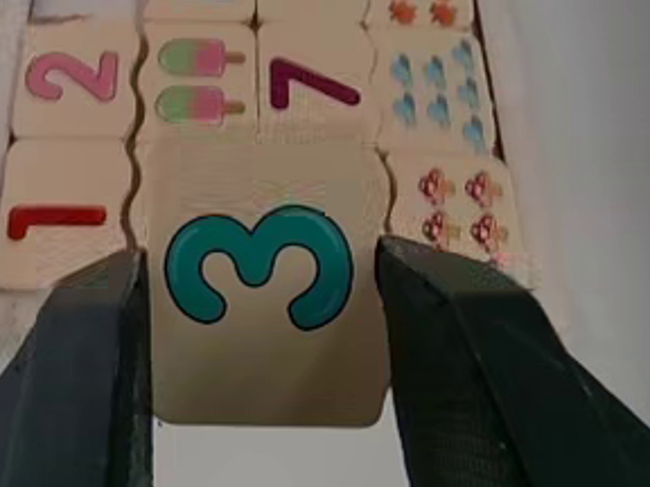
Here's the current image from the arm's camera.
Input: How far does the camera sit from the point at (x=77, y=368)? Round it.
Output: Approx. 3 inches.
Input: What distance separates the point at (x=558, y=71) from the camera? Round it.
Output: Approx. 9 inches.
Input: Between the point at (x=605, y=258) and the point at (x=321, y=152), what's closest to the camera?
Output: The point at (x=321, y=152).
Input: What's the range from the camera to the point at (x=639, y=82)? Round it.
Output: Approx. 9 inches.
